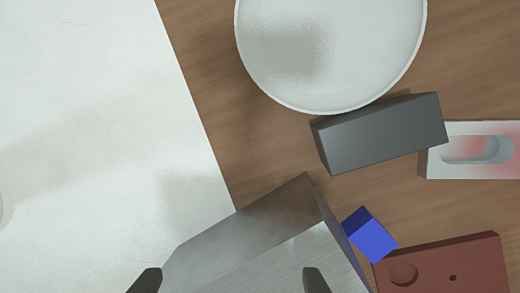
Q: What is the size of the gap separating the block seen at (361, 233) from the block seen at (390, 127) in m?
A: 0.05
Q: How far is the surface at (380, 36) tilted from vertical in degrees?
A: 90
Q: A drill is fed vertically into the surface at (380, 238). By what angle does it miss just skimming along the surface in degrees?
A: 90
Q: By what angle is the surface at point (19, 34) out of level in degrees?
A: 0
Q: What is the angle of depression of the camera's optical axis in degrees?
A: 80
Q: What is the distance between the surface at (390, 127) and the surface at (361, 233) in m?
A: 0.09
